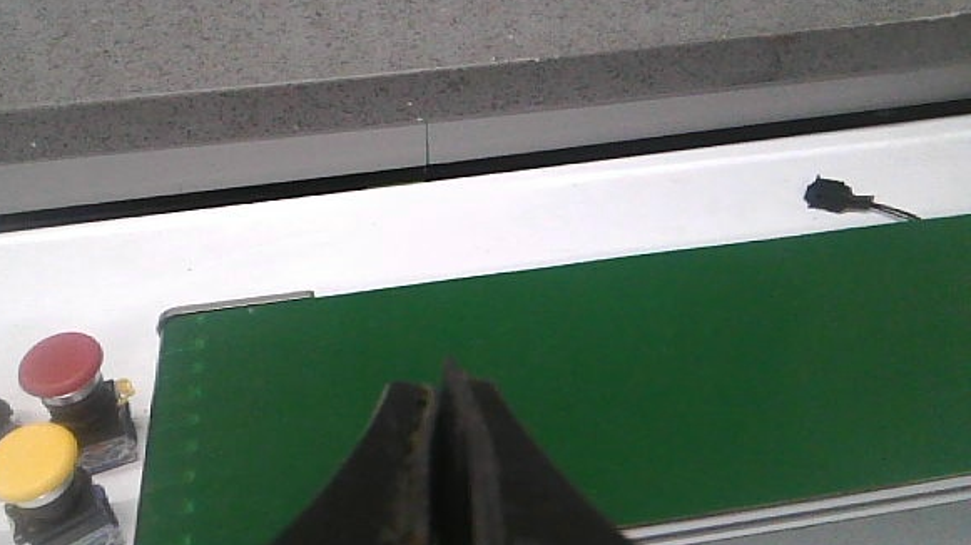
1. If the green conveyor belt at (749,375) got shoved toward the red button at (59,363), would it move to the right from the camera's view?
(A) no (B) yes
A
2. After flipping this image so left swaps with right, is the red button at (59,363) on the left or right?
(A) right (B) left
A
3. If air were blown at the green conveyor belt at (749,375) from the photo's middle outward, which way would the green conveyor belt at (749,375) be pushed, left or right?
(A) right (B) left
A
